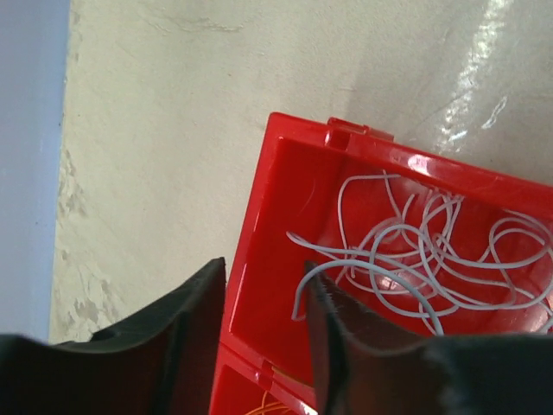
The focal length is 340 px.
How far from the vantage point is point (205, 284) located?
0.108 metres

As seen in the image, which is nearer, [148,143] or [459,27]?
[459,27]

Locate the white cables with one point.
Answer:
[415, 264]

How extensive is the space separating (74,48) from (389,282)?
368 millimetres

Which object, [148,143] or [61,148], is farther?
[61,148]

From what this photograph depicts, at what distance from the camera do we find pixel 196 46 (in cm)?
25.8

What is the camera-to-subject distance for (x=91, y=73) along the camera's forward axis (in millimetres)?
327

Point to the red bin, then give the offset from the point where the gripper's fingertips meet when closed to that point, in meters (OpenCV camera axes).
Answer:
[268,207], offset (0.002, -0.025, 0.007)

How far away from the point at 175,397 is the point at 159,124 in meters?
0.256

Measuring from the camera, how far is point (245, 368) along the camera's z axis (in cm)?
16.9

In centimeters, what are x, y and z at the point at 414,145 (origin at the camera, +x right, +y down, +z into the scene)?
(7.5, -3.6, 18.9)

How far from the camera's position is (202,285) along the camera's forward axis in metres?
0.107

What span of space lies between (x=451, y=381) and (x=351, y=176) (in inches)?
7.10

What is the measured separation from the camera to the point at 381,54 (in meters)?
0.192

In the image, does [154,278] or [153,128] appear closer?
[153,128]

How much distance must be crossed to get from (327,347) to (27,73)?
423 mm

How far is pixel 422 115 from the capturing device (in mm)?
185

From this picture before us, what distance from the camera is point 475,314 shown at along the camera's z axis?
182mm

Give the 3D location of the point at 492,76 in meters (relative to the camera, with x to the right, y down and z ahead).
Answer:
(0.106, -0.067, 0.167)
